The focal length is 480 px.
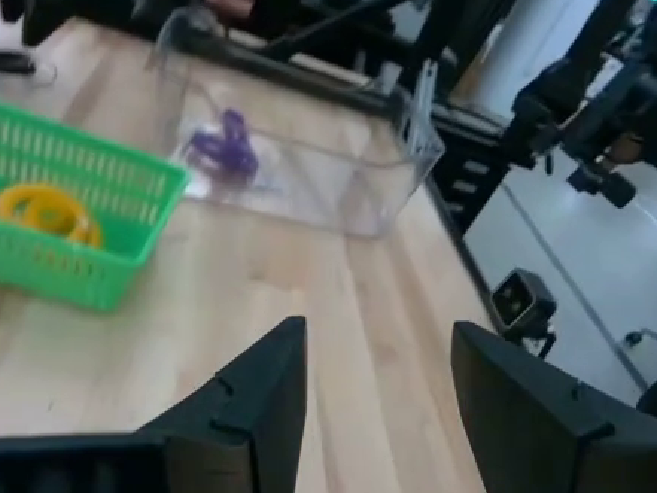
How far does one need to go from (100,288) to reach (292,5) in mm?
909

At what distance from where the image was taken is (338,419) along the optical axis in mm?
300

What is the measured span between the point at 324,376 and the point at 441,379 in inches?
3.86

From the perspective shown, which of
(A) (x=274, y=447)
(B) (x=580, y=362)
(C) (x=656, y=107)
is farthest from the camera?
(B) (x=580, y=362)

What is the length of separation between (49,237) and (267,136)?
191mm

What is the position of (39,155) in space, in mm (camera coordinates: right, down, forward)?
(-207, -65, 350)

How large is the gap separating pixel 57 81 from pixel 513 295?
498 mm

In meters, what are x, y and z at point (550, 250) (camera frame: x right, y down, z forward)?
(1.335, 0.027, 2.853)

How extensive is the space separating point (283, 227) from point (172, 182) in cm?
11.9

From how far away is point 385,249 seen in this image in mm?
480

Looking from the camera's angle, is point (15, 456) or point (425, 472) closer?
point (15, 456)

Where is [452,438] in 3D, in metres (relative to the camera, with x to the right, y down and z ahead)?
(0.084, 0.130, 0.320)

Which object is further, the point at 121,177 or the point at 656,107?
the point at 656,107

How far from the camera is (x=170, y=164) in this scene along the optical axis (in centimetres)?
35.2

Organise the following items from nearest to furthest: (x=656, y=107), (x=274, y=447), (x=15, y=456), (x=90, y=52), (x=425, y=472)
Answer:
(x=15, y=456), (x=274, y=447), (x=425, y=472), (x=656, y=107), (x=90, y=52)

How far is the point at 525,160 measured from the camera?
871mm

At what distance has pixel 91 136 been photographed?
1.134ft

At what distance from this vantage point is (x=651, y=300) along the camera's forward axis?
2.830m

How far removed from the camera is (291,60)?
0.773 metres

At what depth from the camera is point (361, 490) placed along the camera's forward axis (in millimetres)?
268

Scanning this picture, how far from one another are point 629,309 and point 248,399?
3.098m

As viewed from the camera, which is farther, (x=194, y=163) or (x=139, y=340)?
(x=194, y=163)

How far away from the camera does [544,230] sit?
3033 millimetres
